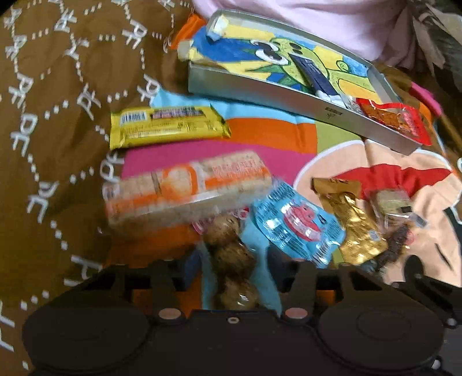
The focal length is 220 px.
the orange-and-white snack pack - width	4.1 centimetres.
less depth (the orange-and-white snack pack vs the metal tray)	The orange-and-white snack pack.
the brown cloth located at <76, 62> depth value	12.9 centimetres.
